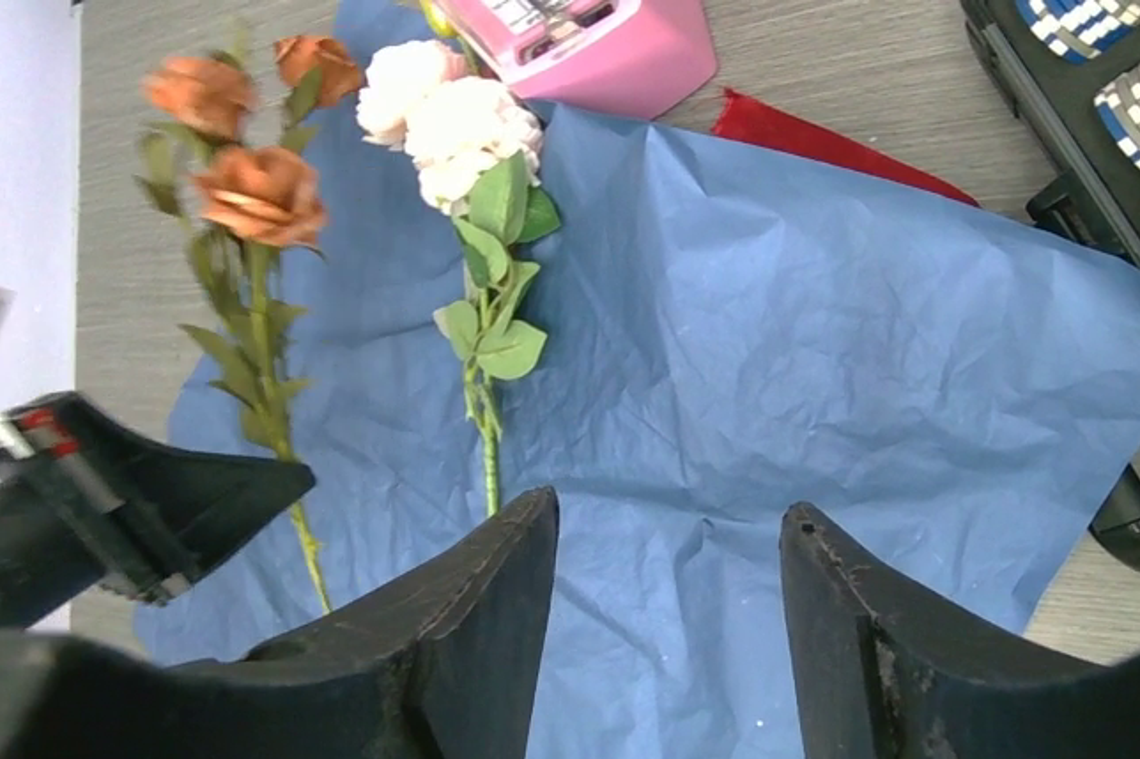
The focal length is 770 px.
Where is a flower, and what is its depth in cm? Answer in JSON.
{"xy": [255, 186], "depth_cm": 34.7}
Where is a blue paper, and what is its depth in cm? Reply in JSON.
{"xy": [845, 345], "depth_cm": 30.5}
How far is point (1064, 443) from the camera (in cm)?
28.4
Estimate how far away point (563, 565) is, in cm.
41.8
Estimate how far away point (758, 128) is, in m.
0.37
